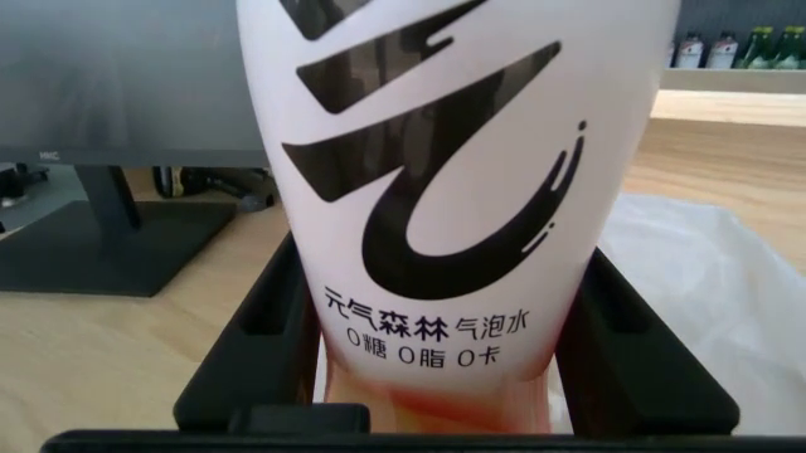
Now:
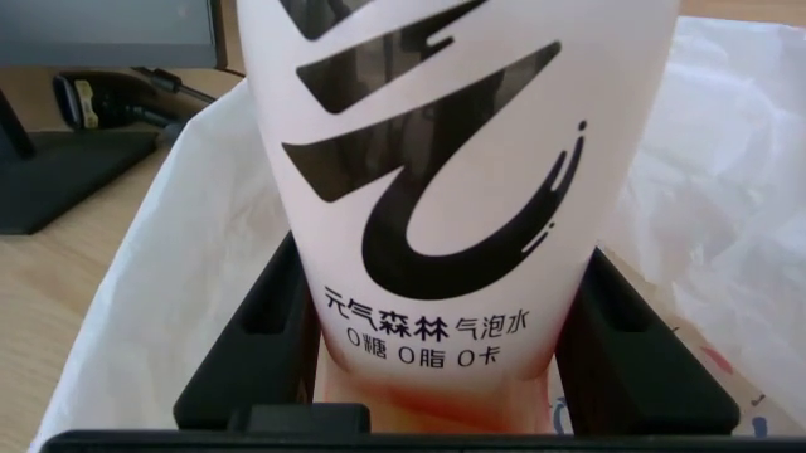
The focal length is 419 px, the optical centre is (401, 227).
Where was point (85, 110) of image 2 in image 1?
[174, 182]
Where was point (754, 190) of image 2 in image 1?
[717, 301]
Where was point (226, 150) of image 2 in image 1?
hidden
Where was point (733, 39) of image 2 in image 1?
[692, 204]
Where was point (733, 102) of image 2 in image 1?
[695, 243]
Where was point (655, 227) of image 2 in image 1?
hidden
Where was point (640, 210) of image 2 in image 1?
hidden
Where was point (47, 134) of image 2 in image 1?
[147, 204]
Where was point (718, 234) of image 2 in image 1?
[695, 329]
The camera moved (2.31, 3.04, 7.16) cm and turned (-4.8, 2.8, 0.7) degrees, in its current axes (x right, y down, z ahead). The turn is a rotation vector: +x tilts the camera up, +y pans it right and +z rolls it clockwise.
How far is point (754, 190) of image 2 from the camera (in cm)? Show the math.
Same point in image 1: (717, 301)
Lens distortion: small
With the camera's turn undone = (717, 301) rotated by (4.8, -2.8, -0.7) degrees = (684, 260)
Disparity in x = 684 − 754 = -70 px
Pixels from centre = 684 − 401 = 283 px
Depth = (focal length × move right − pixels from centre × move ahead) / disparity = (419 × 2.31 − 283 × 7.16) / (-70) = (967.89 − 2026.28) / (-70) = -1058.39 / (-70) = 15.1 cm
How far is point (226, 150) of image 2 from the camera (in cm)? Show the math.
Same point in image 1: hidden, so can't triangulate
Depth by eye ≈ 13.1 cm
